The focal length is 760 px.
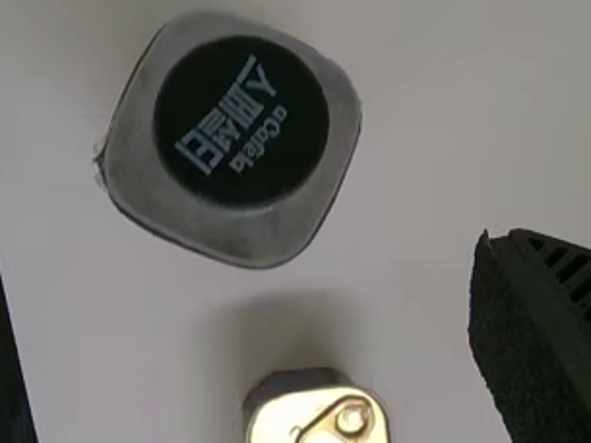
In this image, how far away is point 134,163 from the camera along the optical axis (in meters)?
0.200

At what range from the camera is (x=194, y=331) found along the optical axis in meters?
0.330

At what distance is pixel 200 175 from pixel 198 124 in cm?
1.1

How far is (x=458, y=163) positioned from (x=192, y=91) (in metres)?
0.201

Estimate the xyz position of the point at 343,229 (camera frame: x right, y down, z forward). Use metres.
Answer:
(0.021, 0.003, 0.336)

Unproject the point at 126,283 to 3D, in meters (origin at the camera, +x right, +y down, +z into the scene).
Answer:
(-0.073, 0.027, 0.326)

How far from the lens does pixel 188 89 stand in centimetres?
16.4

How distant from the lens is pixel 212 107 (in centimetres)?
16.5

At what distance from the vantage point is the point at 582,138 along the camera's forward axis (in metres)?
0.348

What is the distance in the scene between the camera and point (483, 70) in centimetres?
34.1

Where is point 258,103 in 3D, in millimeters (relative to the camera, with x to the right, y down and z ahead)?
(-8, -26, 166)

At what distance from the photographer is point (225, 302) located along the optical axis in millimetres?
332

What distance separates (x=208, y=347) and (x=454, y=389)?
4.40 inches

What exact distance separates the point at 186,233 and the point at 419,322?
0.165 meters

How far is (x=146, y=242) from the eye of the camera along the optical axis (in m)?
0.326

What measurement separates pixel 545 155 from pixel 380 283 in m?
0.094

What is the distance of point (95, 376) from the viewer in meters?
0.326

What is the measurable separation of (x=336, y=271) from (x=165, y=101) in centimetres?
18.5
